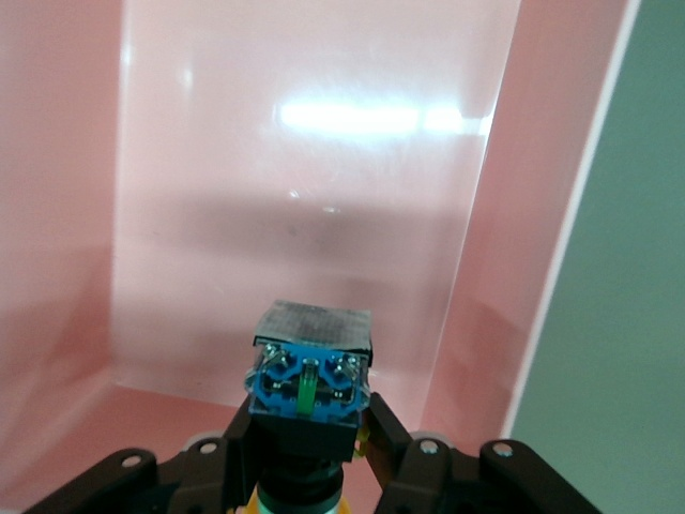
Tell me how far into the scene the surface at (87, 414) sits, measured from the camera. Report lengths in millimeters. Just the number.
253
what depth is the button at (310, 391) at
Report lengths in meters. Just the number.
0.123
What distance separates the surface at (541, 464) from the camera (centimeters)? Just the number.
10.2
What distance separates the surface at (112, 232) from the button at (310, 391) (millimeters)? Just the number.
195
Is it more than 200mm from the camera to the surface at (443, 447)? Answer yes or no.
no
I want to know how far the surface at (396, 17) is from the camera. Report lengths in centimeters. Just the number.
23.1
